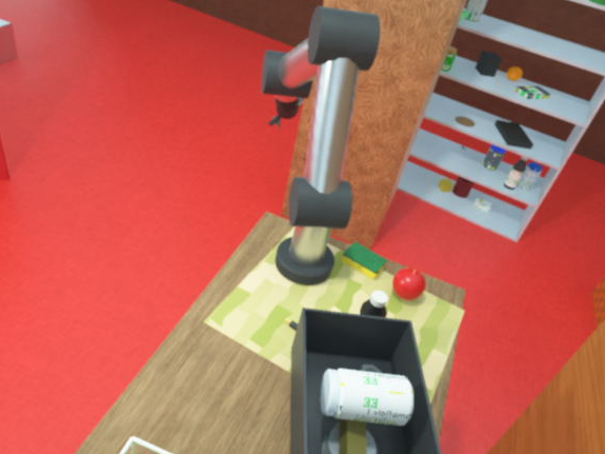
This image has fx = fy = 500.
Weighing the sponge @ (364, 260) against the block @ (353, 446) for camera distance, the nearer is the block.
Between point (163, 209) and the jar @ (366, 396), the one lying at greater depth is point (163, 209).
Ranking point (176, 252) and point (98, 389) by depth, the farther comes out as point (176, 252).
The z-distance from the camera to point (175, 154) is 2.6 m.
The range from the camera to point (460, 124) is 2.5 m.
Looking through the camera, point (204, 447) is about 0.8 m away.
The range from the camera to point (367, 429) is 0.9 m.
